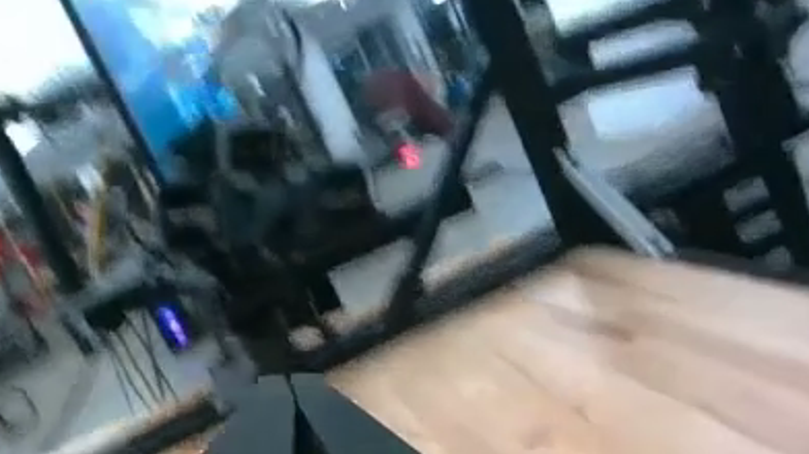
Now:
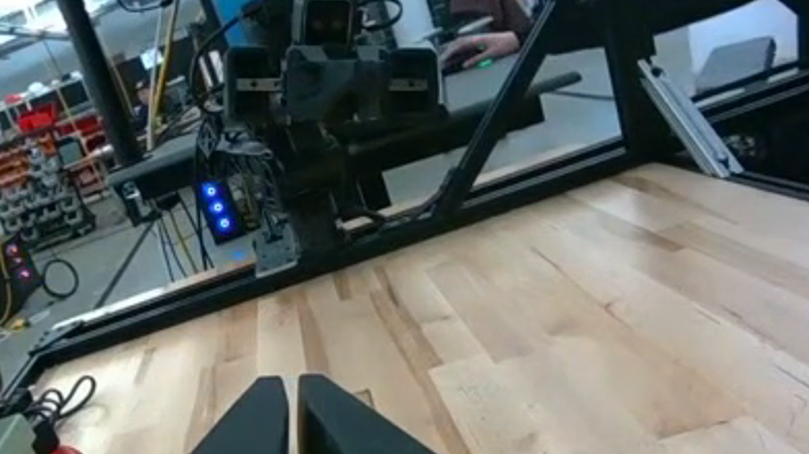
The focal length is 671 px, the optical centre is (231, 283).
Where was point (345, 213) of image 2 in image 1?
[296, 324]
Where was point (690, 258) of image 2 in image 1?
[650, 349]
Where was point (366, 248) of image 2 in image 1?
[323, 364]
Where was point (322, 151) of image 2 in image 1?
[265, 272]
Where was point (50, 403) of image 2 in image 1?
out of view
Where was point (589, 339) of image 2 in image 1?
[566, 449]
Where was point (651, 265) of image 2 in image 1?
[613, 360]
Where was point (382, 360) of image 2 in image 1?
out of view
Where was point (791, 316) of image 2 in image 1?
[762, 405]
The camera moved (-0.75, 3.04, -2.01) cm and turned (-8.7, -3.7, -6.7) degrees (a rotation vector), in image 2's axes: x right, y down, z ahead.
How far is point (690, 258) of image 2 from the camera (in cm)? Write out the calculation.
Same point in image 1: (650, 349)
Lens distortion: small
With the camera's turn undone = (650, 349) rotated by (8.7, 3.7, 6.7) degrees = (703, 300)
Shift in y = 300 - 258 = 42 px
Pixels from centre = 300 - 283 = 17 px
Depth = (focal length * move down - pixels from centre * move ahead) / shift = (671 * 3.04 - 17 * (-2.01)) / 42 = (2039.84 - (-34.17)) / 42 = 2074.01 / 42 = 49.4 cm
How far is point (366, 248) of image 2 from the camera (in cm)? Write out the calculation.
Same point in image 1: (323, 364)
Lens distortion: small
With the camera's turn undone = (323, 364) rotated by (8.7, 3.7, 6.7) degrees = (362, 275)
Shift in y = 275 - 248 = 27 px
Pixels from centre = 275 - 283 = -8 px
Depth = (focal length * move down - pixels from centre * move ahead) / shift = (671 * 3.04 - (-8) * (-2.01)) / 27 = (2039.84 - 16.08) / 27 = 2023.76 / 27 = 75.0 cm
